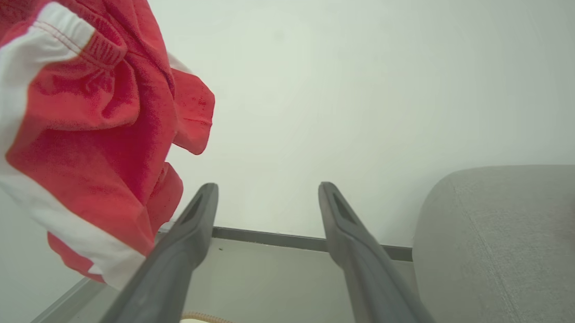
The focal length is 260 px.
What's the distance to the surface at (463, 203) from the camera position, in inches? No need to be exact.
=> From the lens, the surface at (463, 203) is about 17 inches away.
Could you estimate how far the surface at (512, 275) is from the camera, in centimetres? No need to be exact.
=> In this image, the depth of the surface at (512, 275) is roughly 28 centimetres.
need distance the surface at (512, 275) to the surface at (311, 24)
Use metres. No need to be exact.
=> The Euclidean distance from the surface at (512, 275) to the surface at (311, 24) measures 0.54 metres.
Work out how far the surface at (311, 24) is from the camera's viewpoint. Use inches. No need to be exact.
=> The surface at (311, 24) appears at a camera distance of 22 inches.
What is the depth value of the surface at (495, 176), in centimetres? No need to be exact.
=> Measured from the camera, the surface at (495, 176) is 46 centimetres away.
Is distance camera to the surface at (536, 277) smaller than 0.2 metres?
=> No.
